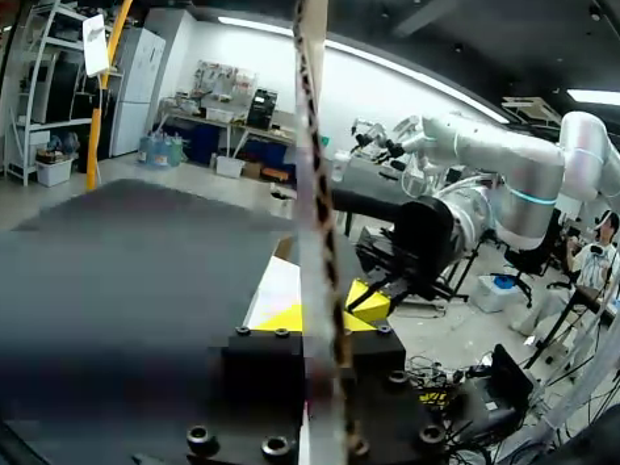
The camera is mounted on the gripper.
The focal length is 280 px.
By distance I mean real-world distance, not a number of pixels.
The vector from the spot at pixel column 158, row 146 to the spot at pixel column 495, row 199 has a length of 3.78 m.
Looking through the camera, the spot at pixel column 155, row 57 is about 3.16 m away.
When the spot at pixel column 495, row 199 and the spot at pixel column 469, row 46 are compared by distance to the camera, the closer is the spot at pixel column 495, row 199.
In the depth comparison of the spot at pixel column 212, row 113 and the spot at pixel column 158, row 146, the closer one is the spot at pixel column 158, row 146.
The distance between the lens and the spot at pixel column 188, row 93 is 4.14 m.
